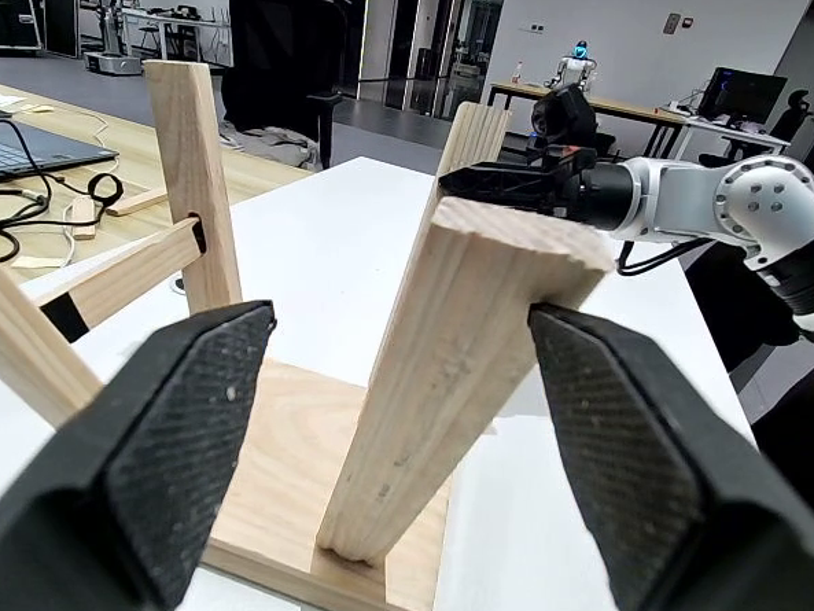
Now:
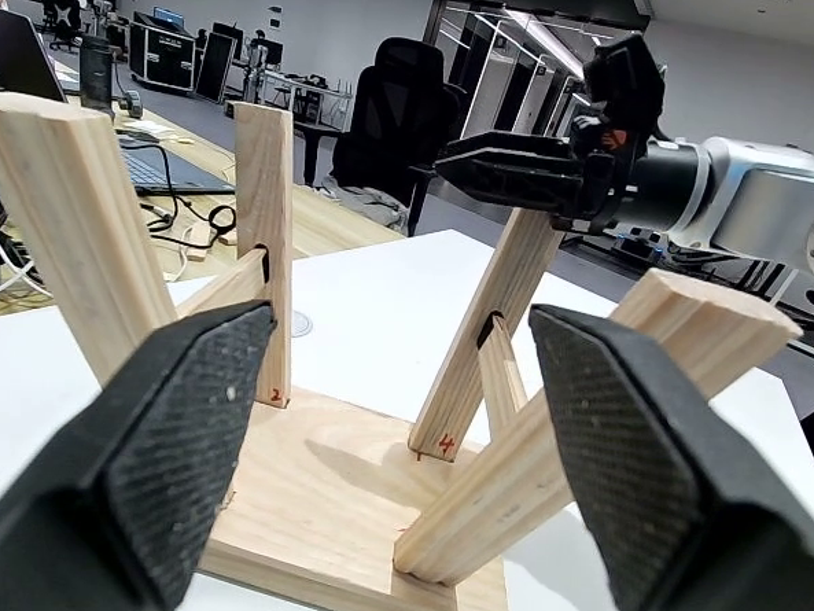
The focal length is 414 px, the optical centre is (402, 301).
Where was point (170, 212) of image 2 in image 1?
[43, 192]
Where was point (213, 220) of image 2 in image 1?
[94, 192]
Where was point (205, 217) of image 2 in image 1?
[84, 191]
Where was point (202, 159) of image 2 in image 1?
[67, 127]
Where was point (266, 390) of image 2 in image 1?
hidden
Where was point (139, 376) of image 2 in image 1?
on the gripper
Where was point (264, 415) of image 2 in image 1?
hidden
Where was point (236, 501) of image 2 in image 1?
hidden
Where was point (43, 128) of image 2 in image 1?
out of view
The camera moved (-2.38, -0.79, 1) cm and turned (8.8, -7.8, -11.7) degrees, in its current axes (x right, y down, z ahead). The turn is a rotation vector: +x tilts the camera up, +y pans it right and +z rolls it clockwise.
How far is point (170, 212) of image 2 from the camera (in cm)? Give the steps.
Match in image 1: (43, 192)
Lens distortion: small
Corrected for the turn = (43, 192) rotated by (-8.8, 7.8, 11.7) degrees = (161, 209)
Disparity in x = 161 - 170 = -9 px, too small to triangulate
Estimated depth ≈ 67.2 cm
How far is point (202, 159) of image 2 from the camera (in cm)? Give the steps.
Match in image 1: (67, 127)
Lens distortion: small
Corrected for the turn = (67, 127) rotated by (-8.8, 7.8, 11.7) degrees = (196, 159)
Disparity in x = 196 - 202 = -6 px, too small to triangulate
Estimated depth ≈ 101.5 cm
